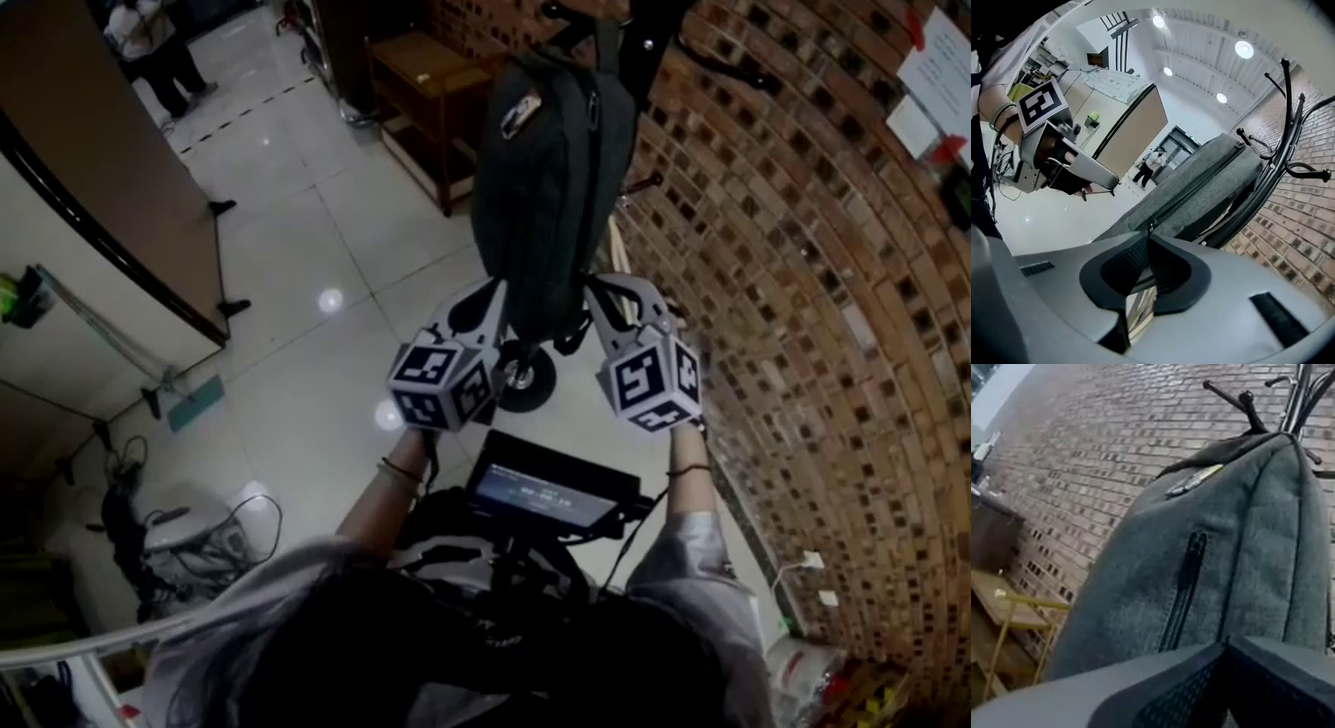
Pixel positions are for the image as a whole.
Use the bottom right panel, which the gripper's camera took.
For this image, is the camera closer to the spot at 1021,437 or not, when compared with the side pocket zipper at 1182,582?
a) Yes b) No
b
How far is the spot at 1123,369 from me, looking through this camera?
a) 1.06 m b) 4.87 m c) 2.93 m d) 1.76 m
d
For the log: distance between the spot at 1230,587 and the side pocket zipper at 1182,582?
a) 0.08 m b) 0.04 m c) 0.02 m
b
